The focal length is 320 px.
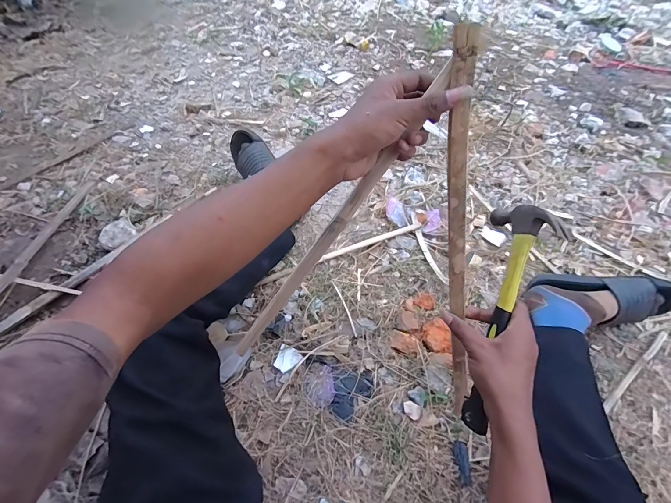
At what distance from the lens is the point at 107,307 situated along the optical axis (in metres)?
0.235

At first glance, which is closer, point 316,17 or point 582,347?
point 582,347

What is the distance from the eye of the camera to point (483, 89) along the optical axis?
1.216 meters

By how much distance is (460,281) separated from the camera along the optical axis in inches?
15.12

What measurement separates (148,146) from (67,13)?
4.614 ft

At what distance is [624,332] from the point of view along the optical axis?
685 millimetres

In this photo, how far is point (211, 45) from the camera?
1500mm

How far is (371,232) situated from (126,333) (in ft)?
2.181

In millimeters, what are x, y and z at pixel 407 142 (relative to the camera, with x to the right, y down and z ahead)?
(73, -110, 322)

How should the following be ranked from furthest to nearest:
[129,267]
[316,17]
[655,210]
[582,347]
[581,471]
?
[316,17]
[655,210]
[582,347]
[581,471]
[129,267]

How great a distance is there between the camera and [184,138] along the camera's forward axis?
42.07 inches

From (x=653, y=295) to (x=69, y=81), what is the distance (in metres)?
1.974

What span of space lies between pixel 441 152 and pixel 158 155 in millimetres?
904

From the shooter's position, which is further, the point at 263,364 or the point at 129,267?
the point at 263,364

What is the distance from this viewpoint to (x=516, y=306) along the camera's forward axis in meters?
0.369

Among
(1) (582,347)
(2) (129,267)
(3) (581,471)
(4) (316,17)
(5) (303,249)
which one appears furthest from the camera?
(4) (316,17)

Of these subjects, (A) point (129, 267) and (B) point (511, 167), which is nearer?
(A) point (129, 267)

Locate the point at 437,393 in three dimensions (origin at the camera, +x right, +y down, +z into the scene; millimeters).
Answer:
(185, 257, 577)

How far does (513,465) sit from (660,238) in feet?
2.993

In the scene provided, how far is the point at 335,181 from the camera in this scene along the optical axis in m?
0.318

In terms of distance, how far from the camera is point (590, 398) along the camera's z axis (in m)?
0.490

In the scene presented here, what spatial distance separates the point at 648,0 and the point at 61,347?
2944 millimetres

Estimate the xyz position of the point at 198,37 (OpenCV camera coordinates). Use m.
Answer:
(-0.651, -1.021, 1.524)
